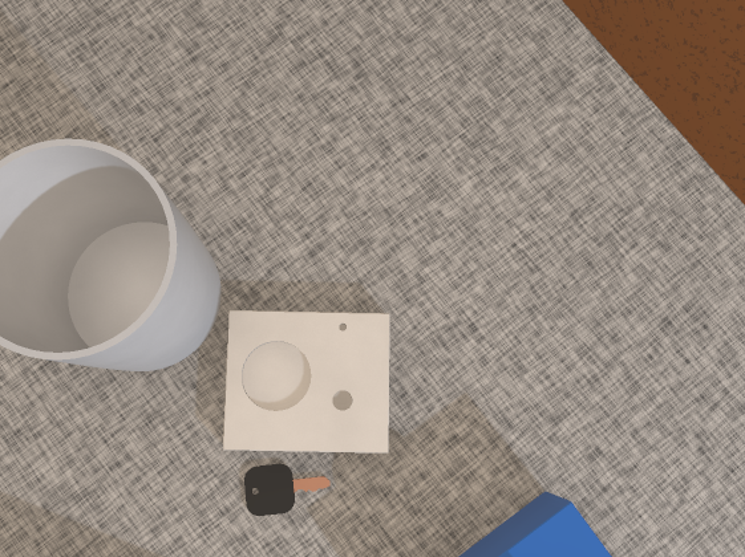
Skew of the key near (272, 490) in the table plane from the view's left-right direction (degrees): 6
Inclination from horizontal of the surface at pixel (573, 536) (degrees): 0
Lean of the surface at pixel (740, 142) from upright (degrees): 0
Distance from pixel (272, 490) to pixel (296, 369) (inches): 3
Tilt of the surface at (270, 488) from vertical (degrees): 90
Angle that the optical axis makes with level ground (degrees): 78
